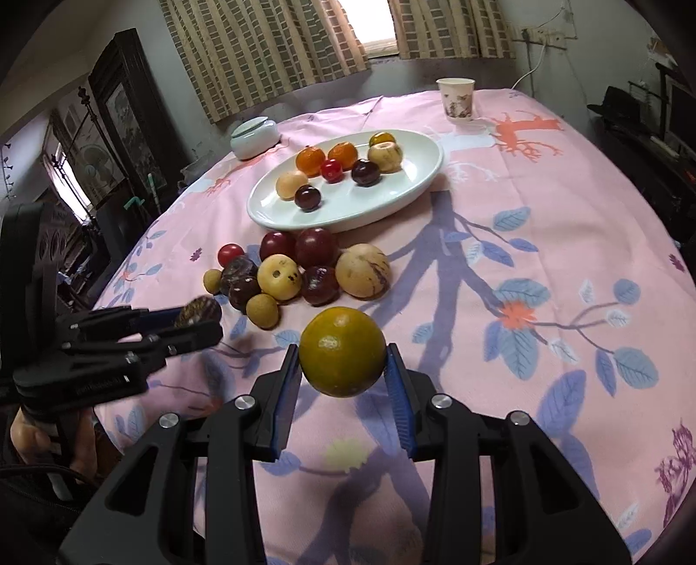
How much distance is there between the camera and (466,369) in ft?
0.475

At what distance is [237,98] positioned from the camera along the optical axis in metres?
1.051

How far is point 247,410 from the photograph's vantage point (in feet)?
0.232

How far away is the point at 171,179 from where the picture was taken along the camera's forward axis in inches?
56.24

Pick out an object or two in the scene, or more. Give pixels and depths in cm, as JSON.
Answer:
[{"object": "mangosteen", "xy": [197, 310], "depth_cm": 16.2}]

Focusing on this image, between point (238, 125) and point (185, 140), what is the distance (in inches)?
18.86

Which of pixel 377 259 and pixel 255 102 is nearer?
pixel 377 259

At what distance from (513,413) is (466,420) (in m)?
0.017

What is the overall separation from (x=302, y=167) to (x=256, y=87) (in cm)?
114.2

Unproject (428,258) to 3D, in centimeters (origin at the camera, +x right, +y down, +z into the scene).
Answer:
(7.0, -2.2, 21.5)

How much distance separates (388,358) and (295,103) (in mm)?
1408

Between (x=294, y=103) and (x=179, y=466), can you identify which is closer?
(x=179, y=466)

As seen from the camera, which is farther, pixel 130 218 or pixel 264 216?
pixel 130 218

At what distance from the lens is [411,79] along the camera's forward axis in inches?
35.41

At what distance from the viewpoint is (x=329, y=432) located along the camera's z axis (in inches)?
5.66

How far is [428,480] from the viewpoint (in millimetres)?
104

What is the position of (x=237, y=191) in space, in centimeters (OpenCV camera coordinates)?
(-20.7, -18.0, 46.7)

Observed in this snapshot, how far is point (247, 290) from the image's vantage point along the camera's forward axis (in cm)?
22.0
